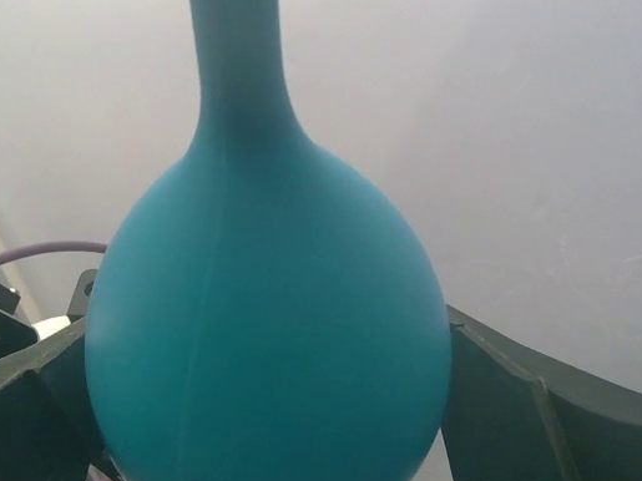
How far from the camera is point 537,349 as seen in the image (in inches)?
24.27

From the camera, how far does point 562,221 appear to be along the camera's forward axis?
58.8 centimetres

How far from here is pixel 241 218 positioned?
85mm

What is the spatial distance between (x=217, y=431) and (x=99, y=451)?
4.1 cm

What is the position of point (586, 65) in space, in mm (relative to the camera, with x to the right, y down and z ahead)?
(262, -174, 555)

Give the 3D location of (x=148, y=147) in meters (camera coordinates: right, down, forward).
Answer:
(-0.196, -0.105, 0.600)

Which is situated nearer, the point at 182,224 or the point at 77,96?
the point at 182,224

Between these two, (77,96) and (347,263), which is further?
(77,96)

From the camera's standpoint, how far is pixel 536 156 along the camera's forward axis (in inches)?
22.70

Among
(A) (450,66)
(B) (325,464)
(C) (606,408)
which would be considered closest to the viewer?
(C) (606,408)

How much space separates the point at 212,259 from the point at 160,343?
0.018 meters

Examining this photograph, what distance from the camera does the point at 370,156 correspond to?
59.1cm

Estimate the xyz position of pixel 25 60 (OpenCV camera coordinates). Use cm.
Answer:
(-33.9, -20.7, 59.3)

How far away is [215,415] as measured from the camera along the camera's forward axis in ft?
0.296

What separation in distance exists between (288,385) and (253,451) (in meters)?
0.014

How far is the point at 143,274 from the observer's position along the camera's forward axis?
0.089m

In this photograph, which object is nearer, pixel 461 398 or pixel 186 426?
pixel 186 426

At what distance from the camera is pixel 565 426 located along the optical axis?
0.260ft

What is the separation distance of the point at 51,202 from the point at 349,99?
1.217 ft

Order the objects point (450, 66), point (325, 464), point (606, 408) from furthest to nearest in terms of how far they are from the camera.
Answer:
point (450, 66) → point (325, 464) → point (606, 408)

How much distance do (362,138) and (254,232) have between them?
517 mm

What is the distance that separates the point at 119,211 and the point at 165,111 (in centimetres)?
13.0

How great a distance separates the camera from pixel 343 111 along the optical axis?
1.916 ft
